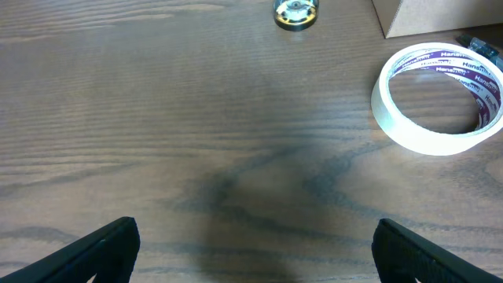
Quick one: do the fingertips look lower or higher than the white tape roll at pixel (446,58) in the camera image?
Lower
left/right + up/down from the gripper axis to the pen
Right: 19.4 cm, up: 5.4 cm
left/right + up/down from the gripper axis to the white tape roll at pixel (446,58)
Right: 15.9 cm, up: 4.2 cm
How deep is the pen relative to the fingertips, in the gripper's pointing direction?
About 17.6 cm
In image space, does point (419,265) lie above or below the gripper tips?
Below
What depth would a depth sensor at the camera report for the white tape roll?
About 20.8 cm
